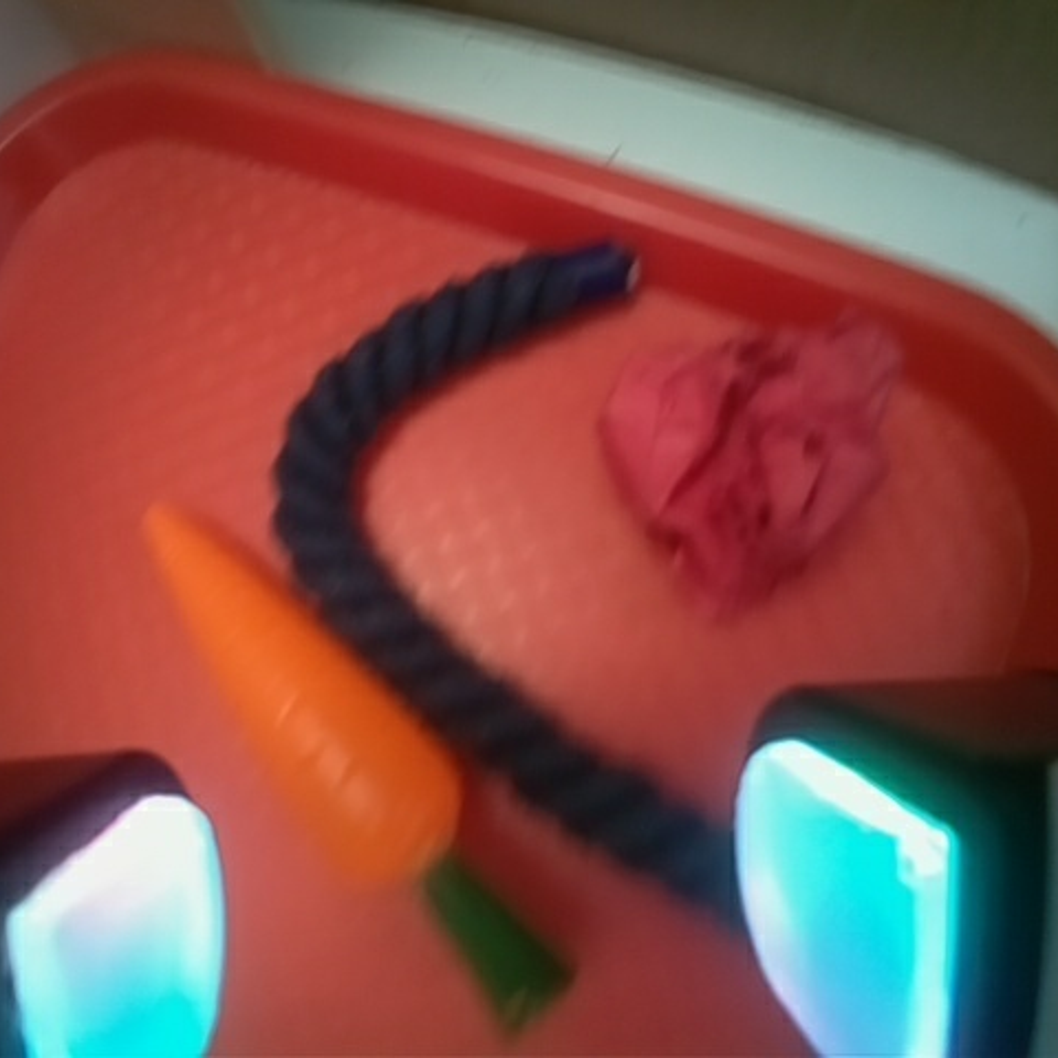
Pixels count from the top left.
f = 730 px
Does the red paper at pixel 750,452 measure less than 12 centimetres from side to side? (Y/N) Y.
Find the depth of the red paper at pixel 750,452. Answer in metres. 0.119 metres or so.
